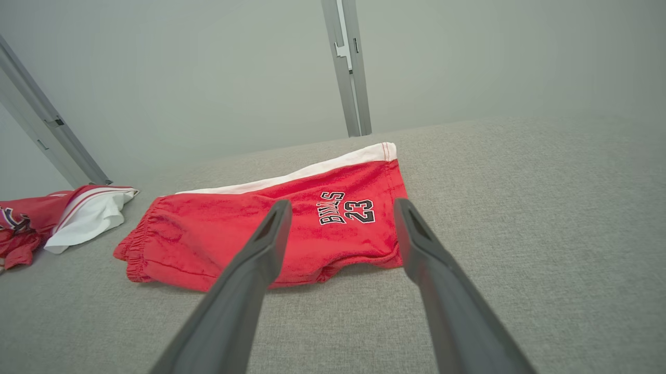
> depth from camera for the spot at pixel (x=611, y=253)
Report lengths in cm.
Roughly 19.6 centimetres.
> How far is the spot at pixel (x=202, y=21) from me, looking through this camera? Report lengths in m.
Roughly 0.670 metres.
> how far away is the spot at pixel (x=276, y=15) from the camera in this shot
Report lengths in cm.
Roughly 64.8 centimetres.
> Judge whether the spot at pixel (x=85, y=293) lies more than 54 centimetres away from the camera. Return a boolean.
False
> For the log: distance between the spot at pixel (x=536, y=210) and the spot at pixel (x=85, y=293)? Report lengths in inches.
Roughly 19.6 inches.
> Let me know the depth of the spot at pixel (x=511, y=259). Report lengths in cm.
Roughly 21.0 centimetres.
